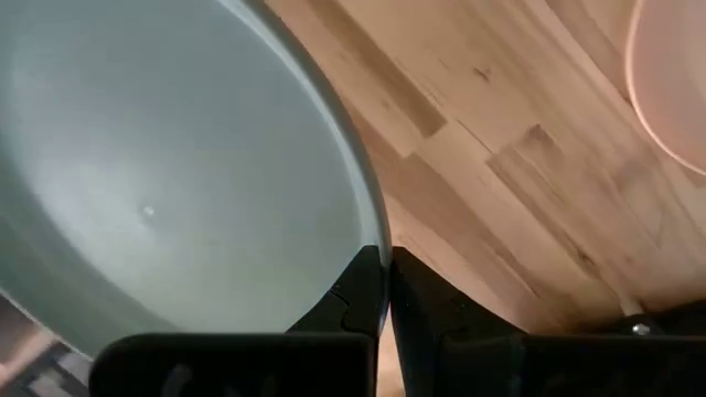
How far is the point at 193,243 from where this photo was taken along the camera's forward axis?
5.72 inches

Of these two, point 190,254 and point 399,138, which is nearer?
point 190,254

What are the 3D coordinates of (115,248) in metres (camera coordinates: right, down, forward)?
(-0.107, 0.021, 0.158)

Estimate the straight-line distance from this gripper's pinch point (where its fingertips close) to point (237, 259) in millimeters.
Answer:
65

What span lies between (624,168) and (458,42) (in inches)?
5.44

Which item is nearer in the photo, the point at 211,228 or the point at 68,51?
the point at 68,51

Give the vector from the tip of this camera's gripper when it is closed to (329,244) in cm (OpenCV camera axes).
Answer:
(-1.9, -0.5, 1.0)

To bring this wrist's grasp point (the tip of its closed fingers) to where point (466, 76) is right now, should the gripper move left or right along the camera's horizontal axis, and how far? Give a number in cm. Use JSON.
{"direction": "right", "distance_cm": 6.4}

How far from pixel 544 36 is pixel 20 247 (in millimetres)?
297

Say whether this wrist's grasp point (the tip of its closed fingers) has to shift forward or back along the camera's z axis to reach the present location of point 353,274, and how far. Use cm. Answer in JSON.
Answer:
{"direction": "back", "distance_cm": 2.6}

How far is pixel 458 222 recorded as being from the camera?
0.291m

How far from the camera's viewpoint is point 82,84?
11.7 centimetres

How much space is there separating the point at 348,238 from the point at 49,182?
0.131 meters

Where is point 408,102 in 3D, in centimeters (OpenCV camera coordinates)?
(3.9, -7.3, 26.0)

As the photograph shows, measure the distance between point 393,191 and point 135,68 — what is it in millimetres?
216

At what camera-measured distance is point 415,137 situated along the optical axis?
27.0cm

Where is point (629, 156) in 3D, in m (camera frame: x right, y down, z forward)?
(0.178, -0.030, 0.230)

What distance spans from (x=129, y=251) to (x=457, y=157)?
215 millimetres

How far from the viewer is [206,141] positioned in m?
0.116

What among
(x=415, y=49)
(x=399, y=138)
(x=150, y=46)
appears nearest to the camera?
(x=150, y=46)

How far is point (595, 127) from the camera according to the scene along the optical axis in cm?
22.9

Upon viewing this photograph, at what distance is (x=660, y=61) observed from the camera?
20.3 centimetres

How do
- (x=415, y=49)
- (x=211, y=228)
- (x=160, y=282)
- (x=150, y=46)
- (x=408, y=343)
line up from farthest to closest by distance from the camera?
1. (x=415, y=49)
2. (x=160, y=282)
3. (x=211, y=228)
4. (x=150, y=46)
5. (x=408, y=343)

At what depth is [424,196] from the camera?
29.1 cm

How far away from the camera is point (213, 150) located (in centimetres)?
11.7

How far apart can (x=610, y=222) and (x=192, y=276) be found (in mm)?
272
